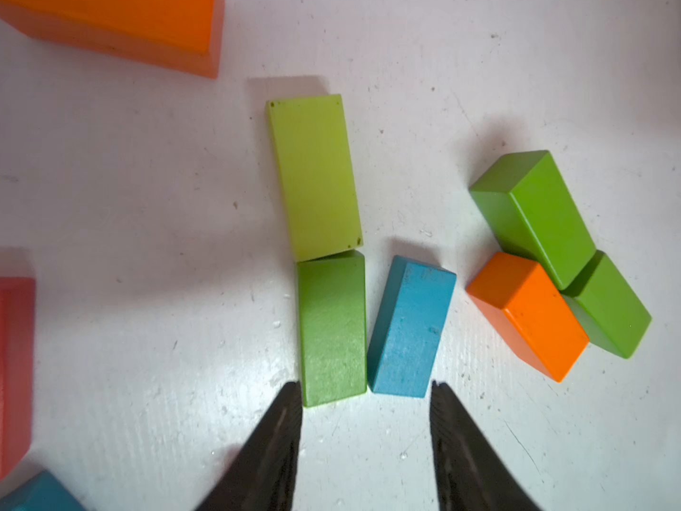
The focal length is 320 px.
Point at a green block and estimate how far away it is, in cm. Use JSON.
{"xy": [333, 328], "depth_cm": 13.9}
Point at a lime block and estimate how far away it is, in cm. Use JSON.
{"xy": [315, 177], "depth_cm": 12.9}
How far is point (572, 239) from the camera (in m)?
0.159
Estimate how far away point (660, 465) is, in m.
0.256
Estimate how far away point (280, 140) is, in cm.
12.3
